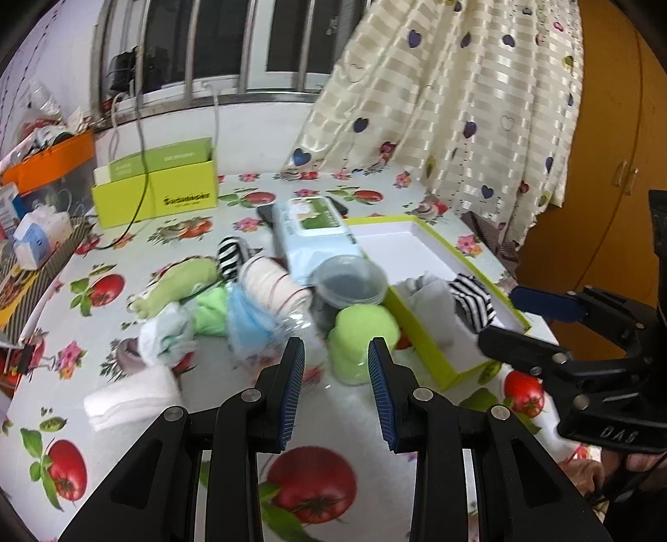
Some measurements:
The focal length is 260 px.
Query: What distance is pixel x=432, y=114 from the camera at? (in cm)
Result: 61.1
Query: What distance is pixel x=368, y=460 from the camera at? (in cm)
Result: 16.7
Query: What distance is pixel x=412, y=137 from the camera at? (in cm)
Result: 63.3
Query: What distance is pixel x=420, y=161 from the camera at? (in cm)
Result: 70.2
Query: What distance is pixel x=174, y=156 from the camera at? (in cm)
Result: 37.6
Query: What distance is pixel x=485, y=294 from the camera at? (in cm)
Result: 27.9
